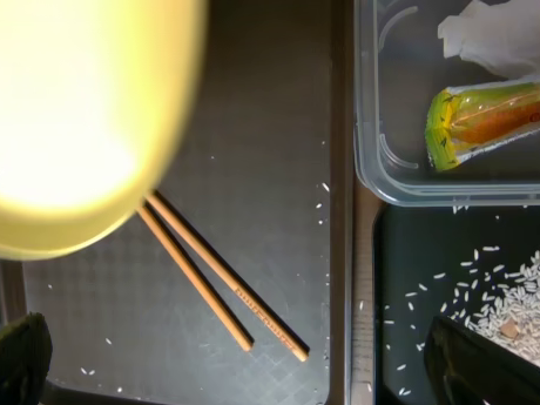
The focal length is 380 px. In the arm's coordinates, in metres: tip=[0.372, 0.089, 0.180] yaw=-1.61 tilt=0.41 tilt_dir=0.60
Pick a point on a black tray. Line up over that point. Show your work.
Black tray: at (427, 238)
Spot straight below the gripper: (299, 233)
Offset right in the picture ≈ 0.085 m
Offset up in the picture ≈ 0.000 m
Picture right, in the arm's axes = (cos(yaw), sin(yaw)) = (cos(-1.61), sin(-1.61)) = (-0.039, -0.999)
Picture up, in the arm's axes = (-sin(yaw), cos(yaw)) = (0.999, -0.039)
Move = offset right × picture right + offset up × picture up = 0.085 × (-0.039, -0.999) + 0.000 × (0.999, -0.039) = (-0.003, -0.085) m
Target = tip + move = (0.372, 0.089) + (-0.003, -0.085) = (0.369, 0.004) m
Distance to move = √((-0.003)² + (-0.085)²) = 0.085 m
Already lined up (within 0.02 m)? 0.085 ≥ 0.02, so no
